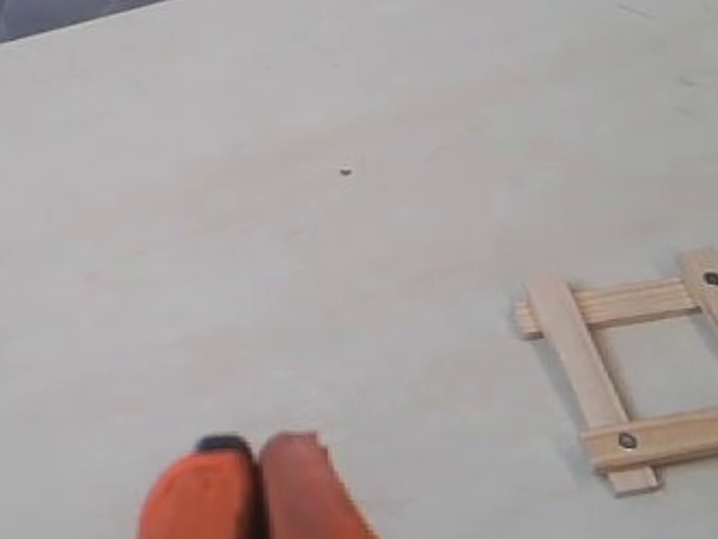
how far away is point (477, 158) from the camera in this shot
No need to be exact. 58 cm
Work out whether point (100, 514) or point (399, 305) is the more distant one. point (399, 305)
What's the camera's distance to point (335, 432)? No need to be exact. 47 cm
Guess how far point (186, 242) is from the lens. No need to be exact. 54 cm
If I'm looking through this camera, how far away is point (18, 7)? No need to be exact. 78 cm
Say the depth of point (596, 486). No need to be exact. 46 cm
